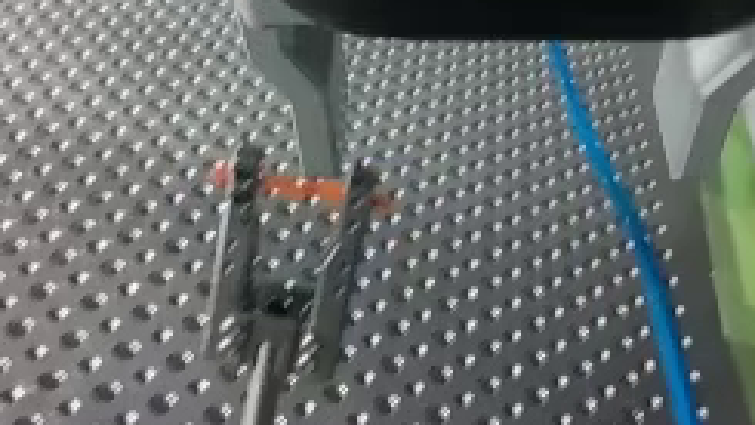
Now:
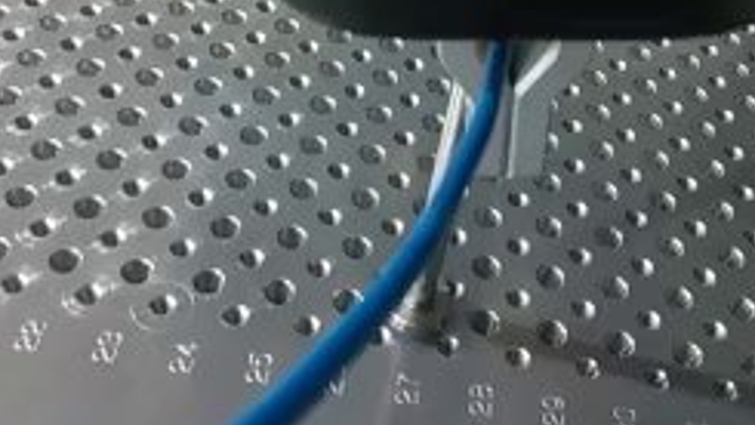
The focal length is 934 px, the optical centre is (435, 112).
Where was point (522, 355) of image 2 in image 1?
out of view
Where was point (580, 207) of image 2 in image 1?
out of view
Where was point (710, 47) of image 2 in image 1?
[556, 305]
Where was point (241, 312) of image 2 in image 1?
out of view
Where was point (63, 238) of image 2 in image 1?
out of view
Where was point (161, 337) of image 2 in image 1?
out of view
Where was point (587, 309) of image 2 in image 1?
out of view
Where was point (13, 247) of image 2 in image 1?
out of view
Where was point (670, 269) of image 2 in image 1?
out of view
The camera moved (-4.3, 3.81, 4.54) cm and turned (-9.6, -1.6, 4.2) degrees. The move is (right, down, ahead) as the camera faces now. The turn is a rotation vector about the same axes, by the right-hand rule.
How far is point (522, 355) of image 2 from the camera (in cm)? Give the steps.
In image 1: out of view, so can't triangulate
Estimated depth: about 26.5 cm
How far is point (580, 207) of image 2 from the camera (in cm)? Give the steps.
In image 1: out of view, so can't triangulate
Estimated depth: about 31.1 cm
